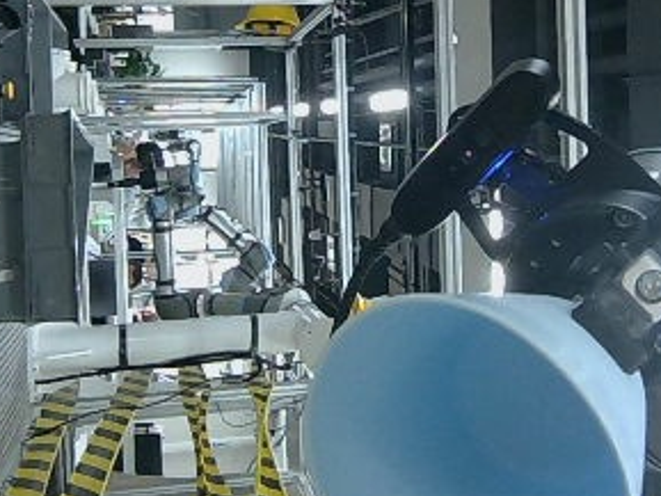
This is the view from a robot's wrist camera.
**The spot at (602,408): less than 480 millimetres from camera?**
yes

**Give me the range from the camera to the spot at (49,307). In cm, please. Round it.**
206 centimetres

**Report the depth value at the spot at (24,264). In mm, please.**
2049 millimetres

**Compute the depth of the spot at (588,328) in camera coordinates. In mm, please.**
270 millimetres

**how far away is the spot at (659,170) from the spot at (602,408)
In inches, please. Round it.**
9 inches

